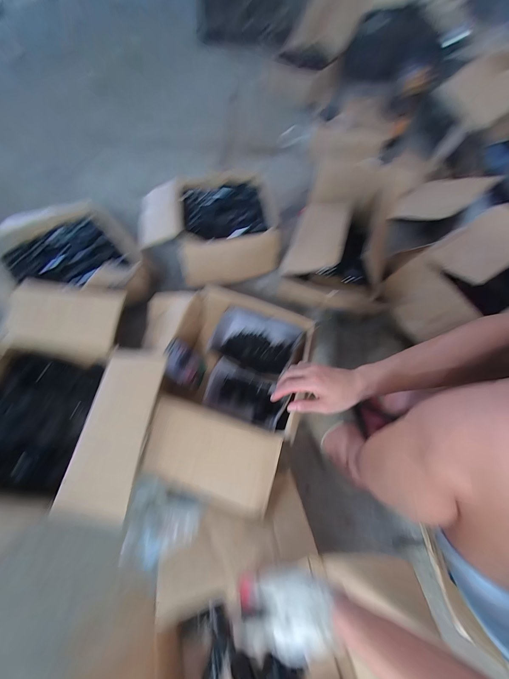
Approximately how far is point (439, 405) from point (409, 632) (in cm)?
29.3

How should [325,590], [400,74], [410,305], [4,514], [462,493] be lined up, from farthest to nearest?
1. [400,74]
2. [410,305]
3. [4,514]
4. [325,590]
5. [462,493]

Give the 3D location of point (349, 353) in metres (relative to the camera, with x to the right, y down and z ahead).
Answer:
(0.285, 0.041, 0.719)

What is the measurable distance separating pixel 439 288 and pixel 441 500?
53.0cm

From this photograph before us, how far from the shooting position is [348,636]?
277 millimetres

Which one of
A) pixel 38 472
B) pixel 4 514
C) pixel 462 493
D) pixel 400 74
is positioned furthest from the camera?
pixel 400 74

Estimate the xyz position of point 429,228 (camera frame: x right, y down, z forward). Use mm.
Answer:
(662, -420, 908)

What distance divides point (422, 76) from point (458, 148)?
1.125 feet

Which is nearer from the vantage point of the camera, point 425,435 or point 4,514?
point 425,435

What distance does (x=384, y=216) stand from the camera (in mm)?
968

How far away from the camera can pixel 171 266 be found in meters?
0.741

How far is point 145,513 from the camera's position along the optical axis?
1.399ft

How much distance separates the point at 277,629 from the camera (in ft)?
1.016

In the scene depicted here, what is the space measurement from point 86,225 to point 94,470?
745 mm

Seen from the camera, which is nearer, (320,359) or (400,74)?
(320,359)

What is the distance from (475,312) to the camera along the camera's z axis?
534 mm

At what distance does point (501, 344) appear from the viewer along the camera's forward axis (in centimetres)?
32.3

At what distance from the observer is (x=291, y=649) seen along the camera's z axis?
0.304 m

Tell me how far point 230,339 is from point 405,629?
0.606m

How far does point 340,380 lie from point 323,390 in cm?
3.5

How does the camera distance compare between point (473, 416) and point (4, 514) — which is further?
point (4, 514)

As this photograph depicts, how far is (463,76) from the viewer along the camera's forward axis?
0.900 m

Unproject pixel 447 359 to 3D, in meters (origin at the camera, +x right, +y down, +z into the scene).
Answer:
(0.287, 0.030, 0.357)
